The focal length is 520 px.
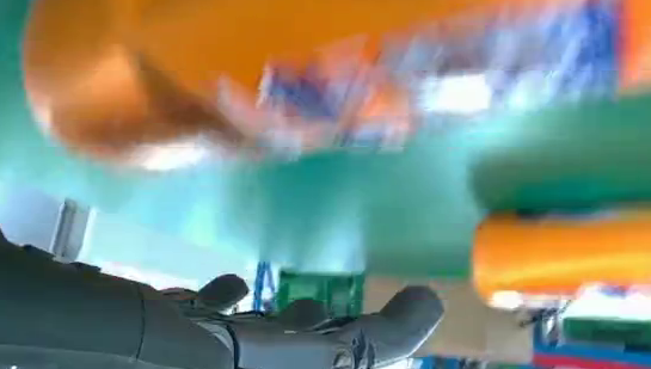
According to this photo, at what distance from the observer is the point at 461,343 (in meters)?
0.723

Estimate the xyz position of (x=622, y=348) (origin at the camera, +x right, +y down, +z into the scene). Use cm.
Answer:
(103.9, 57.3, 183.3)

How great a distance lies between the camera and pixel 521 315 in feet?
2.517

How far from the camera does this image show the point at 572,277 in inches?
15.29

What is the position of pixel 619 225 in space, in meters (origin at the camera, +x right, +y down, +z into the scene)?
(0.211, 0.029, 0.379)

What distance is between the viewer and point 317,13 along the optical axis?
0.118 meters

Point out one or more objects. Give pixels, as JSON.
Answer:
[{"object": "bottle", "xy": [372, 42]}]

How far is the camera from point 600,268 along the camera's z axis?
375mm

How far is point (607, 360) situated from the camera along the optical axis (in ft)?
5.902

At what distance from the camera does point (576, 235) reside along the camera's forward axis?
1.281 ft

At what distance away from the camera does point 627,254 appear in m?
0.366
